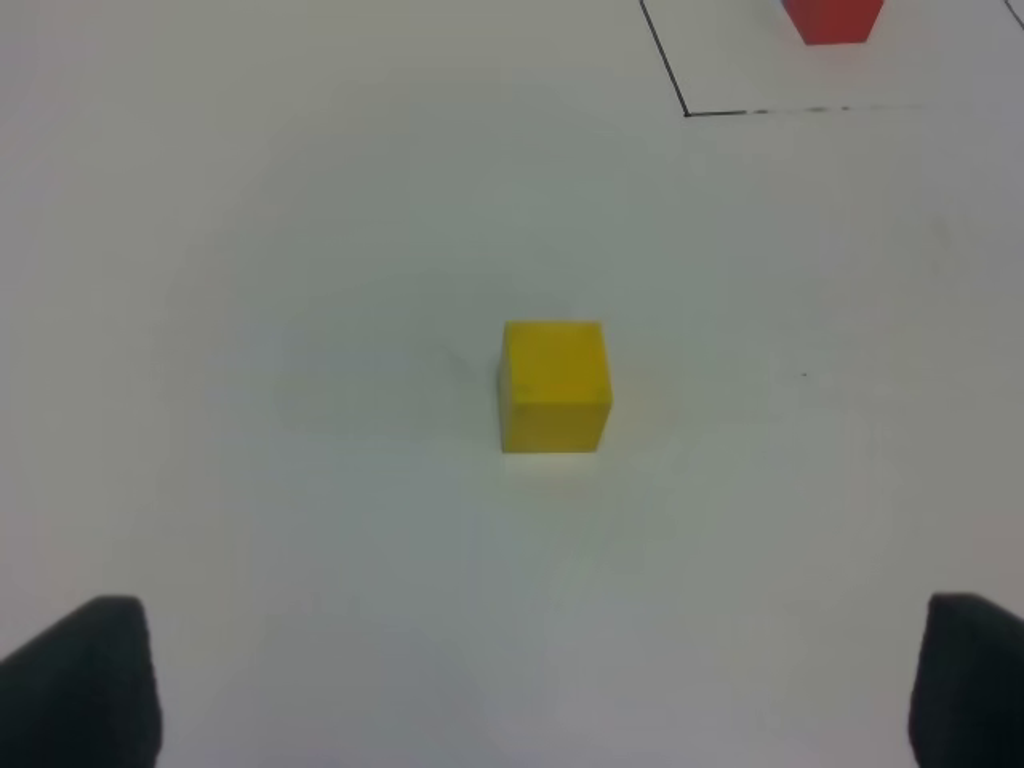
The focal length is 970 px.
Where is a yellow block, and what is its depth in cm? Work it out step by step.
Location: (552, 376)
Endpoints: (556, 322), (556, 452)
Apparent span = 452 - 322 = 130 px
Physical span: about 5.2 cm
Distance = focal length * physical span / apparent span = 970 * 5.2 / 130 = 38.8 cm
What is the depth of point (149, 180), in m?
0.46
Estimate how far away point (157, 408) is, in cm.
39.4
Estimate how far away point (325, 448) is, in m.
0.39
